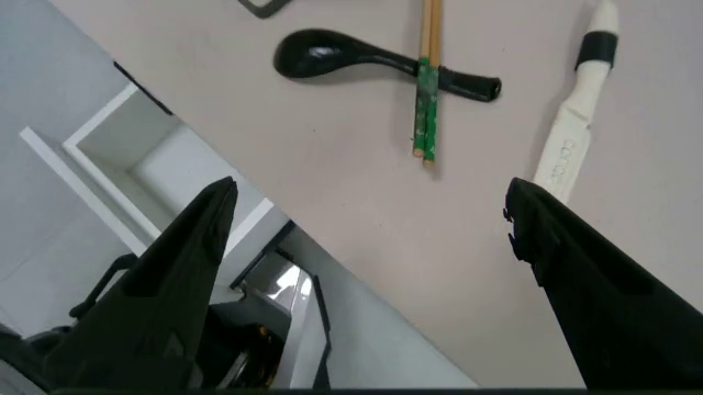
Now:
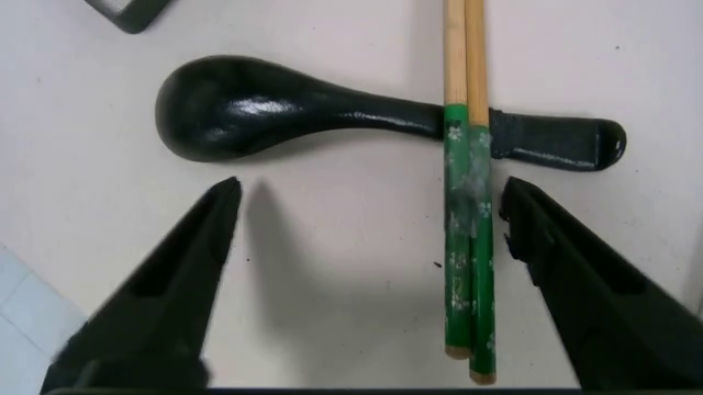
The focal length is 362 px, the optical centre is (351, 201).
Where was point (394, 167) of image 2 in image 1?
[392, 91]
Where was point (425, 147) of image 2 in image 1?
[408, 83]
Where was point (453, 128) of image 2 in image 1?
[421, 66]
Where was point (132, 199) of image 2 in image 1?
[254, 95]
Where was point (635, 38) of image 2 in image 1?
[510, 45]
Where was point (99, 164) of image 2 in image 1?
[238, 77]
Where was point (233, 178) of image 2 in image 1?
[315, 83]
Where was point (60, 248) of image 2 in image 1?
[212, 116]
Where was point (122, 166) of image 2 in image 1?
[251, 79]
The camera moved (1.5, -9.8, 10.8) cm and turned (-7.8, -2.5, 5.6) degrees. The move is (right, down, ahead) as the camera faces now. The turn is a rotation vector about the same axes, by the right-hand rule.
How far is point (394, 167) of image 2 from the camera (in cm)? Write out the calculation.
Same point in image 1: (392, 91)
Lens distortion: small
Without the rotation = (392, 91) rotated by (7.8, 2.5, -5.6) degrees = (397, 29)
Parallax in y = 29 - 167 = -138 px
Pixels from centre = 29 - 201 = -172 px
Depth = (focal length * move down - pixels from centre * move ahead) / parallax = (362 * (-9.8) - (-172) * 10.8) / (-138) = (-3547.6 - (-1857.6)) / (-138) = -1690 / (-138) = 12.2 cm
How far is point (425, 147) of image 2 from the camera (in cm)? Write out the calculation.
Same point in image 1: (408, 83)
Lens distortion: small
Without the rotation = (408, 83) rotated by (7.8, 2.5, -5.6) degrees = (413, 18)
Parallax in y = 18 - 147 = -129 px
Pixels from centre = 18 - 201 = -183 px
Depth = (focal length * move down - pixels from centre * move ahead) / parallax = (362 * (-9.8) - (-183) * 10.8) / (-129) = (-3547.6 - (-1976.4)) / (-129) = -1571.2 / (-129) = 12.2 cm
